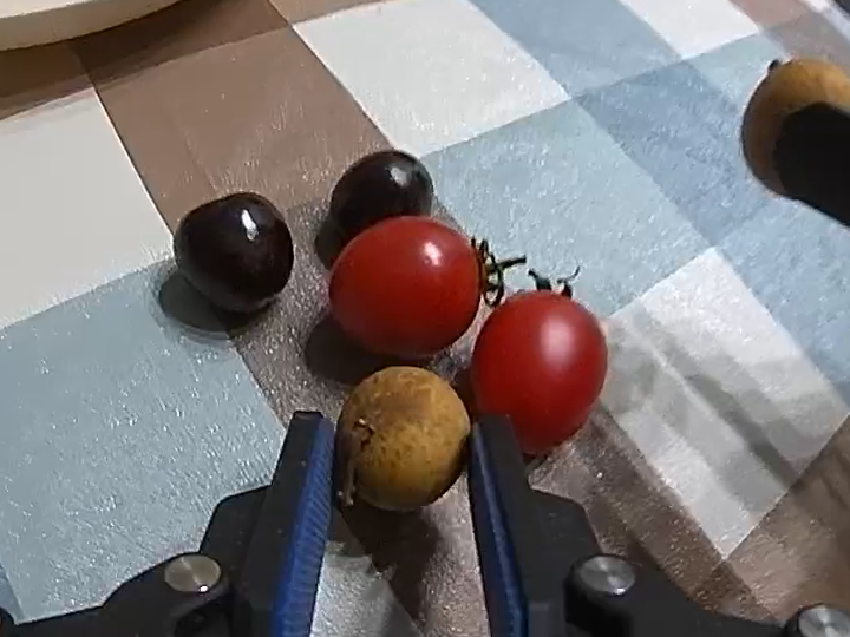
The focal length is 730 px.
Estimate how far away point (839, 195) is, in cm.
14.1
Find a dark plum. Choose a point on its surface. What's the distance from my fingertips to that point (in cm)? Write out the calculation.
Where the fingertips would meet: pixel (397, 439), depth ~ 13.1 cm
Dark plum: pixel (231, 243), depth ~ 17.1 cm
Forward = object depth - fingertip depth = 17.1 - 13.1 = 4.0 cm
Right of the fingertips ~ -4.0 cm
Down from the fingertips ~ -3.6 cm
Distance = sqrt(forward**2 + right**2 + down**2) = sqrt(4.0**2 + (-4.0)**2 + (-3.6)**2) = 6.7 cm
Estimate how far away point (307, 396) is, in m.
0.174
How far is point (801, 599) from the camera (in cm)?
16.2
